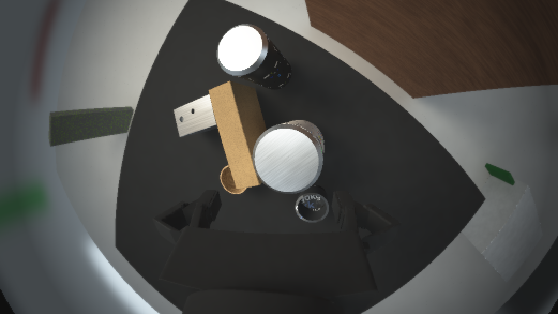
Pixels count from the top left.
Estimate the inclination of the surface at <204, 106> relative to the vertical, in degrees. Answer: 90
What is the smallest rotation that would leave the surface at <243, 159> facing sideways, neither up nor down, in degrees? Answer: 90
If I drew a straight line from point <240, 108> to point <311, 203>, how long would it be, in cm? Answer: 18.5
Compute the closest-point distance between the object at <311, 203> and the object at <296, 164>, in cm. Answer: 2.9
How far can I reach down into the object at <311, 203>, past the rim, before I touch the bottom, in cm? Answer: 3.4
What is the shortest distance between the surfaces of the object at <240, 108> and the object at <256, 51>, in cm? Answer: 1.4
